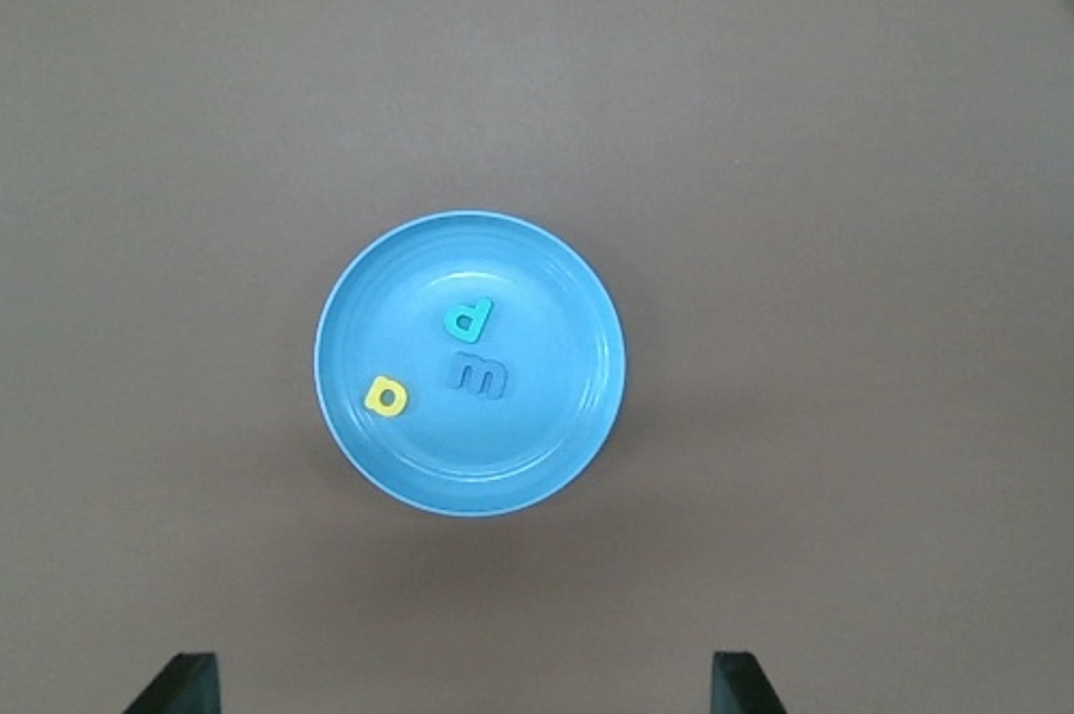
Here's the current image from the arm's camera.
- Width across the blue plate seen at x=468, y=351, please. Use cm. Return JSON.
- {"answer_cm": 19.8}
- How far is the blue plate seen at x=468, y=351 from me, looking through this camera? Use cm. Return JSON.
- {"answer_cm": 54.9}
